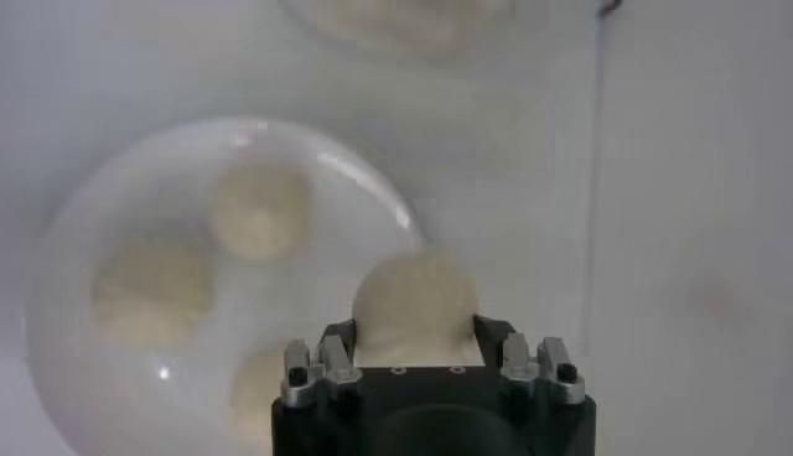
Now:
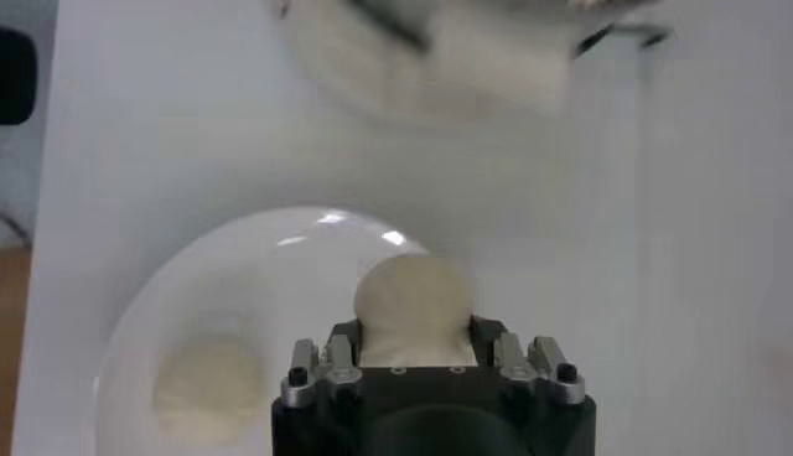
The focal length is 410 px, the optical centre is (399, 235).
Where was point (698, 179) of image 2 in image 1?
[646, 136]
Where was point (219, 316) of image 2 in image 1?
[168, 218]
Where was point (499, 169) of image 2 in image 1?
[458, 105]
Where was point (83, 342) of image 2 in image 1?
[20, 233]
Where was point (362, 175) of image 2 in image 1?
[322, 95]
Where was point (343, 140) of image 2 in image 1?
[305, 59]
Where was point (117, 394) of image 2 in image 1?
[54, 284]
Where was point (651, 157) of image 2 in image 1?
[603, 111]
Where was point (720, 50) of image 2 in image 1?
[672, 19]
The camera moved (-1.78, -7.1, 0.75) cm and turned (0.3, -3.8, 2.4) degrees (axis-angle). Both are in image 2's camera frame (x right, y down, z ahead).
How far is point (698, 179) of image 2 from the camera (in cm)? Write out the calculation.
Same point in image 1: (646, 136)
Lens distortion: small
Corrected for the turn = (646, 136) rotated by (-0.3, 3.8, -2.4) degrees = (680, 123)
Disparity in y = 123 - 179 = -56 px
Pixels from centre = 123 - 235 = -112 px
Depth = (focal length · move down - pixels from centre · move ahead) / disparity = (410 · (-7.1) - (-112) · 0.75) / (-56) = (-2911 - (-84)) / (-56) = -2827 / (-56) = 50.5 cm
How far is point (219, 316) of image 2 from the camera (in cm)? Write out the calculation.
Same point in image 1: (168, 218)
Lens distortion: small
Corrected for the turn = (168, 218) rotated by (-0.3, 3.8, -2.4) degrees = (202, 229)
Disparity in y = 229 - 316 = -87 px
Pixels from centre = 229 - 235 = -6 px
Depth = (focal length · move down - pixels from centre · move ahead) / disparity = (410 · (-7.1) - (-6) · 0.75) / (-87) = (-2911 - (-4.5)) / (-87) = -2906.5 / (-87) = 33.4 cm
